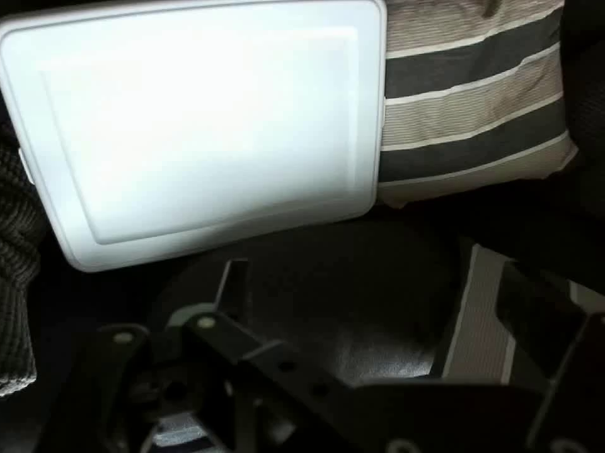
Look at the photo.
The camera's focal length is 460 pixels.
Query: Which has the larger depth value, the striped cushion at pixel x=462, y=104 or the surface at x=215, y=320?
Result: the striped cushion at pixel x=462, y=104
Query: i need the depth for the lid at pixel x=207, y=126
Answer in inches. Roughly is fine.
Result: approximately 29 in
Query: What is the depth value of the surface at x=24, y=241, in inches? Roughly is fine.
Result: approximately 28 in
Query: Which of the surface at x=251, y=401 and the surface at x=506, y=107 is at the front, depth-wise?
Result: the surface at x=251, y=401
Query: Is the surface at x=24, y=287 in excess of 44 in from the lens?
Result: nope
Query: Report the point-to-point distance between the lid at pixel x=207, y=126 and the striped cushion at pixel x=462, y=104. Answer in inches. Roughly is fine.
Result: approximately 18 in
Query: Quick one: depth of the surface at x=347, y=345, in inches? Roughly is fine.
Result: approximately 30 in
